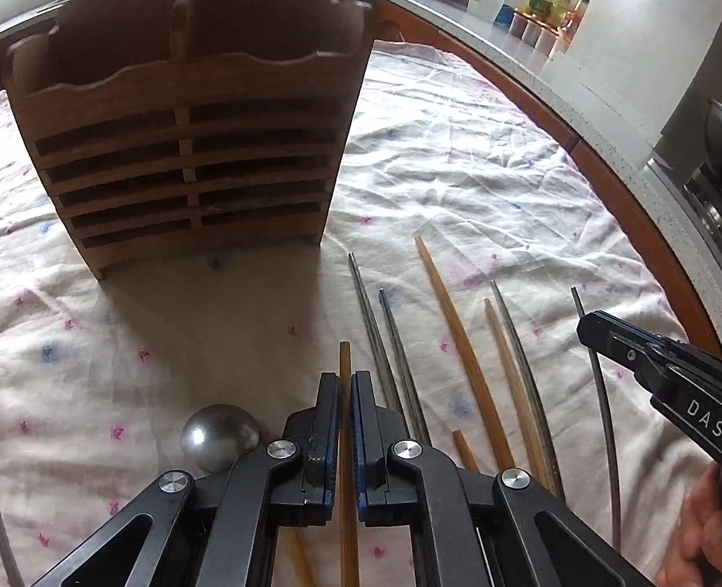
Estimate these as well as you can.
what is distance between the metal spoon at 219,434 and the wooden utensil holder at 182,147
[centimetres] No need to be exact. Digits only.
12
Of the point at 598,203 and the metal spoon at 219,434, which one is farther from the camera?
point at 598,203
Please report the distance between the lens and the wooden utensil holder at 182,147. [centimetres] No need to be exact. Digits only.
12
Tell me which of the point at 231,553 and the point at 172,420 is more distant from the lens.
point at 172,420
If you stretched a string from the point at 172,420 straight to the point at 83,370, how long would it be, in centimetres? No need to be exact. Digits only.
6
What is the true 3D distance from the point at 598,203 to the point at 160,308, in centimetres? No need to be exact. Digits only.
45
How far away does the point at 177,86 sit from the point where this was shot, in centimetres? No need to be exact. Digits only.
10
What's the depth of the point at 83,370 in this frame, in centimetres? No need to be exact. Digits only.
13
